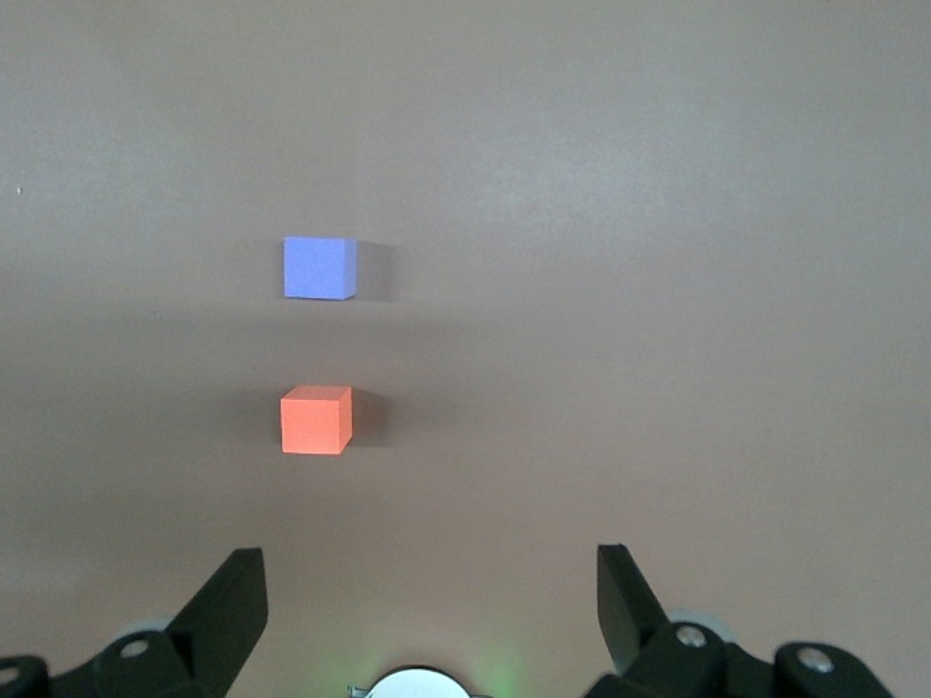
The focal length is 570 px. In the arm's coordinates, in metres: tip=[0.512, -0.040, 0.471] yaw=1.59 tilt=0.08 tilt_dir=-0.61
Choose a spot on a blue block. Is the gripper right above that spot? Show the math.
Blue block: at (317, 262)
Where the gripper would land: (475, 327)
Offset right in the image ≈ -0.154 m
Offset up in the image ≈ 0.076 m
Image right, in the arm's axes = (cos(yaw), sin(yaw)) = (cos(1.59), sin(1.59)) = (-0.019, 1.000)
Image up, in the arm's axes = (-sin(yaw), cos(yaw)) = (-1.000, -0.019)
Move = offset right · image right + offset up · image up = -0.154 · (-0.019, 1.000) + 0.076 · (-1.000, -0.019) = (-0.073, -0.155) m
Goal = tip + move = (0.512, -0.040) + (-0.073, -0.155) = (0.439, -0.195) m
Distance to move = √((-0.073)² + (-0.155)²) = 0.171 m
Lined up (within 0.02 m)? 0.171 ≥ 0.02, so no
